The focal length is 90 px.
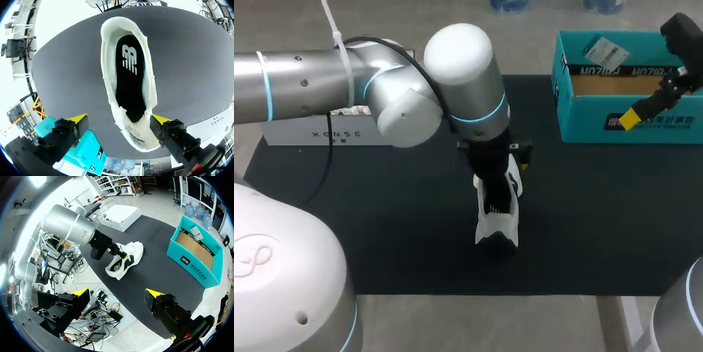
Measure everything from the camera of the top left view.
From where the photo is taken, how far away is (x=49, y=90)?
0.321m

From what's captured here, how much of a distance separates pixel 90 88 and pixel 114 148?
1.089 feet

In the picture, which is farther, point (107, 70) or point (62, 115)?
point (62, 115)

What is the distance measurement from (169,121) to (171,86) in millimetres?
157

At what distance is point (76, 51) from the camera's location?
22.6 centimetres

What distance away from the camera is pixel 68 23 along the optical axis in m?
0.194

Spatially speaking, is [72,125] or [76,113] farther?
[76,113]

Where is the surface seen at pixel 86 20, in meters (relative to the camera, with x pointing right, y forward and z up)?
(-0.091, 0.183, 0.199)

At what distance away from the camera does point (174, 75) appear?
0.616 ft

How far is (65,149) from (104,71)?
11.8 centimetres

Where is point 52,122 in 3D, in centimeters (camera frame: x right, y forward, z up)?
(-38.9, 37.8, -20.9)

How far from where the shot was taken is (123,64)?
165mm

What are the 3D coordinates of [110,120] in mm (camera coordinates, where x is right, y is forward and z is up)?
(-25, 286, -111)

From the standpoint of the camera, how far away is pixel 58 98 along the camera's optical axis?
319 millimetres

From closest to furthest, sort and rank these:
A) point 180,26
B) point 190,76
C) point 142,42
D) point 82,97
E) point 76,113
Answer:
point 142,42 < point 180,26 < point 190,76 < point 82,97 < point 76,113

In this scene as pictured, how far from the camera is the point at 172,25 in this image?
141 millimetres

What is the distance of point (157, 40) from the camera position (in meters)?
0.169

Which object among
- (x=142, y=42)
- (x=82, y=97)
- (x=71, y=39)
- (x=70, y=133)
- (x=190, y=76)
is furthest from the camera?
(x=82, y=97)

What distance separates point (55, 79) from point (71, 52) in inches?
5.49

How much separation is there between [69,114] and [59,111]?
0.239ft

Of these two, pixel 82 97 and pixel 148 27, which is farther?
pixel 82 97

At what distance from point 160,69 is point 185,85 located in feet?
0.310

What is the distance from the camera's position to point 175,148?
4.6 centimetres
